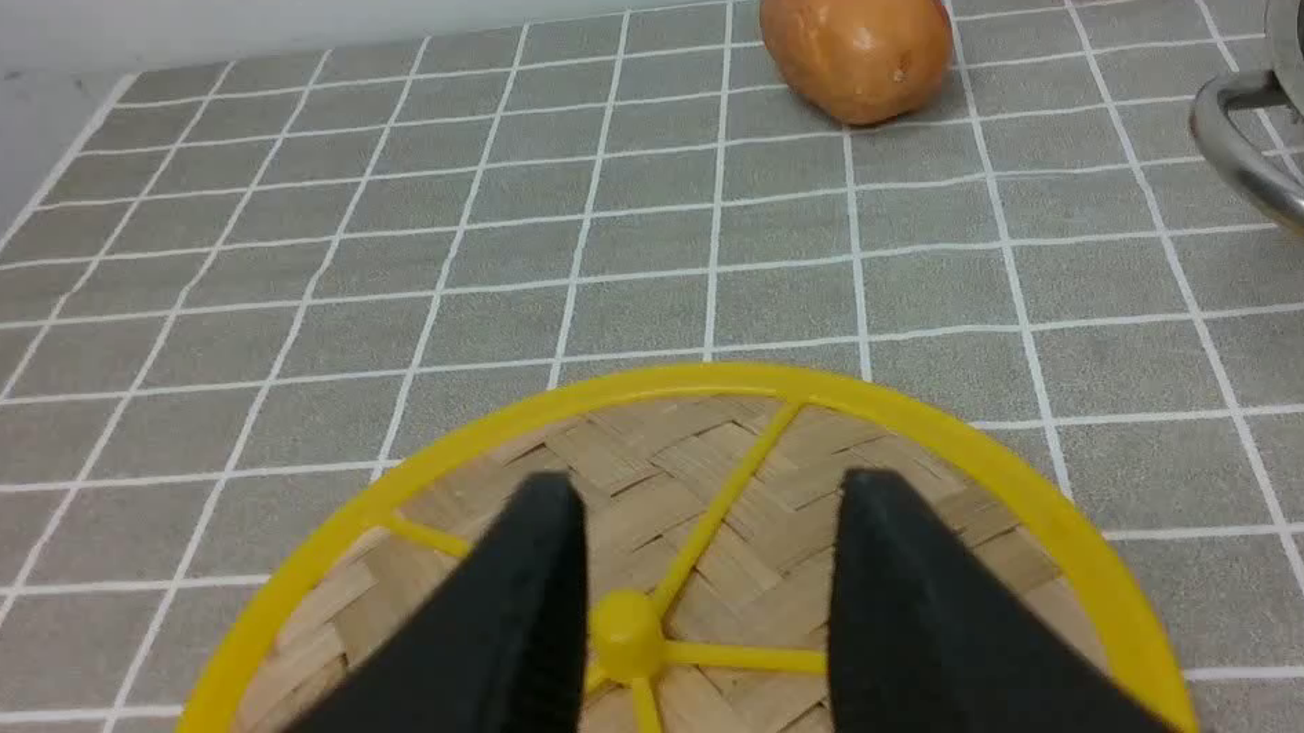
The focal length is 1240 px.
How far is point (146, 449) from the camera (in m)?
0.38
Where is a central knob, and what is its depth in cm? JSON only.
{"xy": [625, 617], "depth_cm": 25.3}
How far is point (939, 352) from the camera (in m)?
0.36
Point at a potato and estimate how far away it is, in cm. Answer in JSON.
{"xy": [858, 28], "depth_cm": 42.3}
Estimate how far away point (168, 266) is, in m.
0.45
